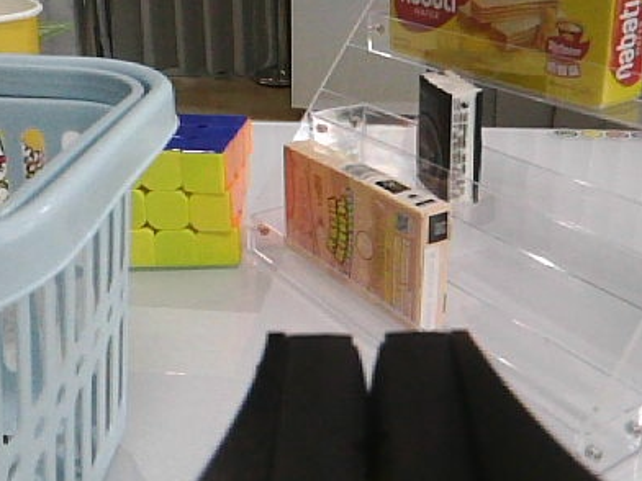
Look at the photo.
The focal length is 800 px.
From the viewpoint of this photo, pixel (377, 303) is 52.8 cm away.
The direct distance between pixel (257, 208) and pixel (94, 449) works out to 32.7 cm.
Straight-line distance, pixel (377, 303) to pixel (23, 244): 33.7 cm.
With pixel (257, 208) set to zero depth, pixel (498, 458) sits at -58.7 cm.
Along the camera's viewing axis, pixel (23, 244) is 21.3 cm out.
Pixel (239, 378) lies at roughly 47.1 cm from the camera.
